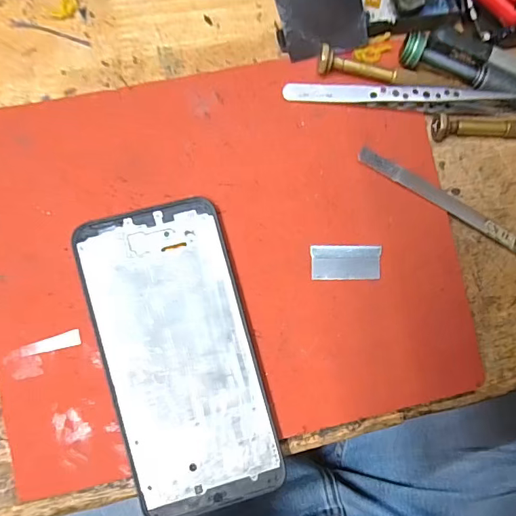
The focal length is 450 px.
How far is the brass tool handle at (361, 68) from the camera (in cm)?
24.5
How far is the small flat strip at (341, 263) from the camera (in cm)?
25.0
